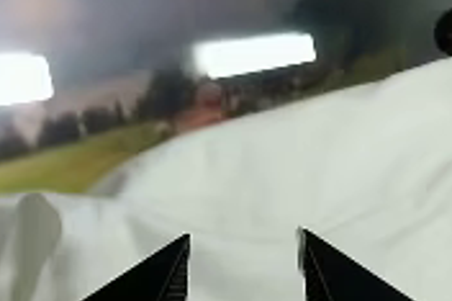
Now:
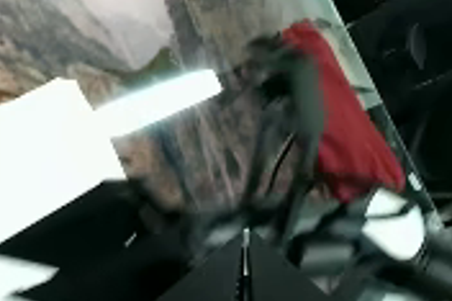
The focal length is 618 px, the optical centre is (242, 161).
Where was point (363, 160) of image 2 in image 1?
out of view
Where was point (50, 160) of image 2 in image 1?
[378, 172]
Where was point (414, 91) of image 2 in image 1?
out of view
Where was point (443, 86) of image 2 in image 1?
out of view
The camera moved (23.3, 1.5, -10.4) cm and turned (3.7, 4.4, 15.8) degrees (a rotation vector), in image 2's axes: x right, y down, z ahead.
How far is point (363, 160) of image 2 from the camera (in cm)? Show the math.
Same point in image 1: out of view, so can't triangulate
Estimated depth ≈ 102.0 cm
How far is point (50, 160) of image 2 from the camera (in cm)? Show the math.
Same point in image 1: (378, 172)
Lens distortion: small
Without the rotation = (378, 172) rotated by (-3.7, -4.4, -15.8) degrees = (333, 181)
Disparity in x = 333 - 50 = 283 px
Pixels from centre = 333 - 242 = 91 px
Depth = (focal length × move right - pixels from centre × move ahead) / disparity = (618 × 23.3 - 91 × (-10.4)) / 283 = (14399.4 - (-946.4)) / 283 = 15345.8 / 283 = 54.2 cm
